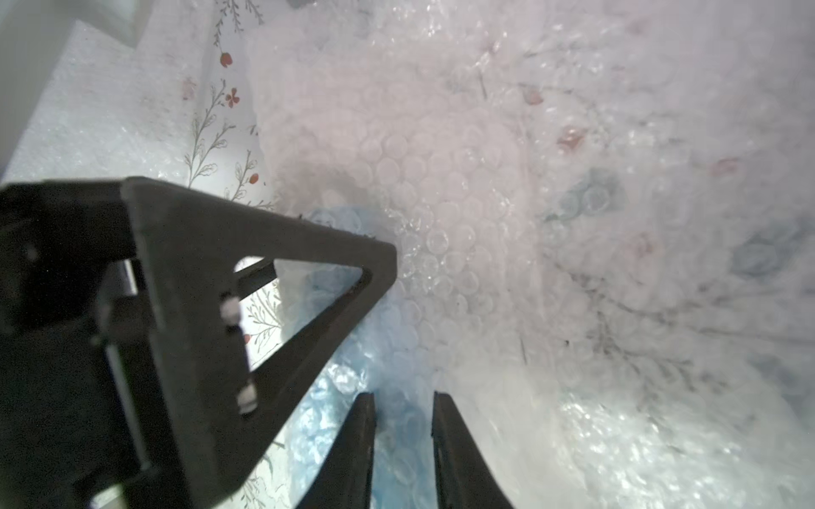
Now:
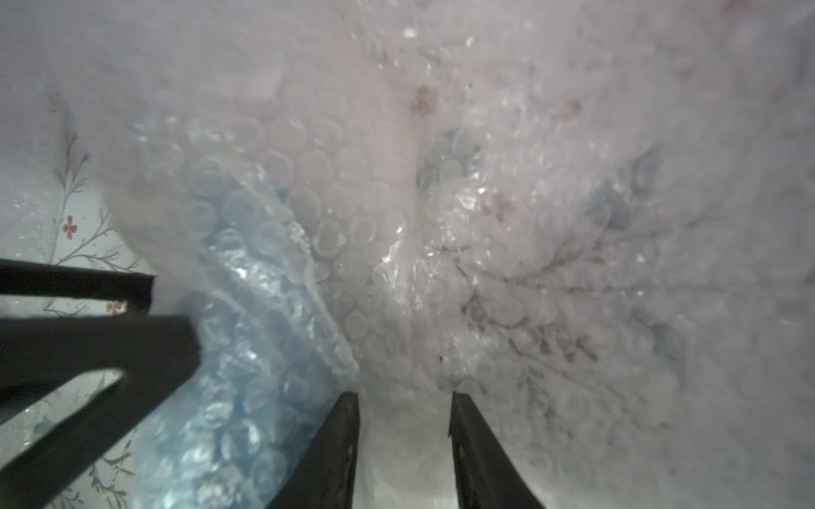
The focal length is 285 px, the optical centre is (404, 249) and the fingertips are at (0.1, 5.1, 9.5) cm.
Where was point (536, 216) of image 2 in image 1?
[674, 262]
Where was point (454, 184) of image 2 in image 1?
[588, 222]
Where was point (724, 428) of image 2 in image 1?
out of view
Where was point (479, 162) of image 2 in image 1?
[616, 207]
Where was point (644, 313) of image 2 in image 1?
[774, 361]
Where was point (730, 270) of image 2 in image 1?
out of view
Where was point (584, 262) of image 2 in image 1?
[720, 308]
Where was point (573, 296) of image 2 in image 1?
[703, 336]
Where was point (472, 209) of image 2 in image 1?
[606, 246]
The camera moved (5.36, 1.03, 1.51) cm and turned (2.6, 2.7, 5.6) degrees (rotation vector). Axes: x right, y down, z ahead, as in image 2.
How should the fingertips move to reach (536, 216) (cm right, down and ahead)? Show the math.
In image 1: (674, 262)
Lens distortion: small
Corrected for the turn = (674, 262) rotated by (-2.6, -2.7, -5.6) degrees = (650, 249)
Shift in x = 650 - 536 = 114 px
Pixels from centre = 650 - 404 = 246 px
Depth = (focal length · move right - pixels from centre · move ahead) / shift = (285 · 5.36 - 246 · 1.51) / 114 = (1527.6 - 371.46) / 114 = 1156.14 / 114 = 10.1 cm
Right of the camera = (x - centre x) · depth / focal length = (536 - 404) · 10.1 / 285 = 4.7 cm
Down from the camera = (y - centre y) · depth / focal length = (216 - 249) · 10.1 / 285 = -1.2 cm
Offset = (right, down, depth) - fingertips = (4.7, -1.2, 10.1) - (0.1, 5.1, 9.5) = (4.6, -6.3, 0.6) cm
Would the fingertips close on that exact spot? no
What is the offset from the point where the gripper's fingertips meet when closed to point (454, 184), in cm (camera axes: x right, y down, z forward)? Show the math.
In image 1: (588, 222)
Lens distortion: small
Corrected for the turn = (588, 222) rotated by (-2.6, -2.7, -5.6) degrees = (566, 219)
Shift in x = 566 - 454 = 112 px
Pixels from centre = 566 - 404 = 162 px
Depth = (focal length · move right - pixels from centre · move ahead) / shift = (285 · 5.36 - 162 · 1.51) / 112 = (1527.6 - 244.62) / 112 = 1282.98 / 112 = 11.5 cm
Right of the camera ≈ 2.0 cm
Down from the camera ≈ -2.4 cm
Offset = (right, down, depth) - fingertips = (2.0, -2.4, 11.5) - (0.1, 5.1, 9.5) = (1.9, -7.5, 2.0) cm
Would the fingertips close on that exact spot? no
